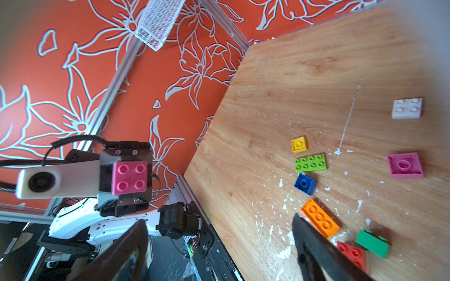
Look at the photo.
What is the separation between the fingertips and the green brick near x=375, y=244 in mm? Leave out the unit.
275
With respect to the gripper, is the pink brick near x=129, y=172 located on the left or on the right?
left
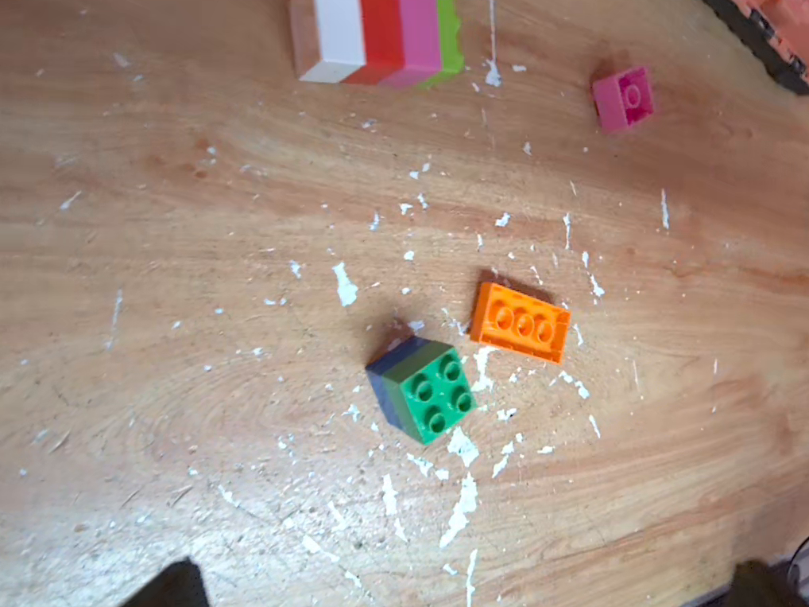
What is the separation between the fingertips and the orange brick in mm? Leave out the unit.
213
